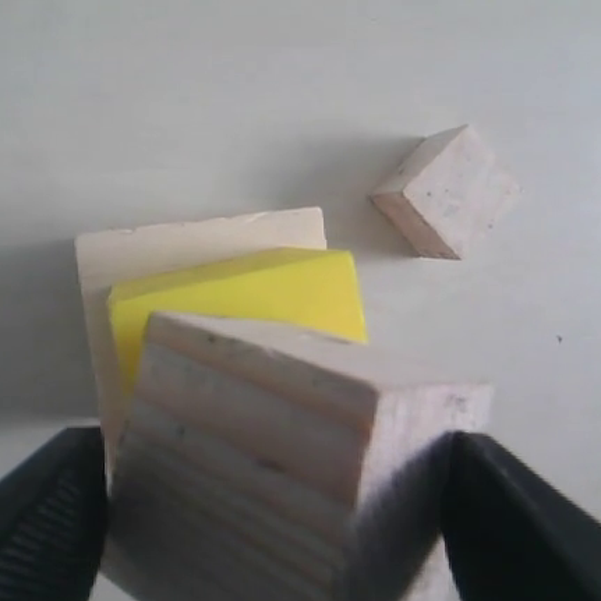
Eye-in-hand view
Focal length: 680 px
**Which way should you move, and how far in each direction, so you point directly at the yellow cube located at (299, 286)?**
right by 0.4 cm, then up by 1.6 cm

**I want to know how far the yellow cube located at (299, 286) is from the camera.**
16.5 cm

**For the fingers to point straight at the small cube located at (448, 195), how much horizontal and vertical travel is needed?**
right by 6.7 cm, then up by 1.3 cm

